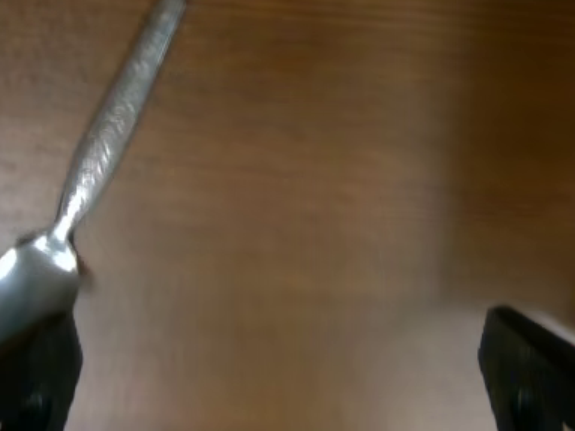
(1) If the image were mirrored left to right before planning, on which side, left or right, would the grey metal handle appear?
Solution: Right
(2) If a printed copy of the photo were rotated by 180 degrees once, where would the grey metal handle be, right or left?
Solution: Right
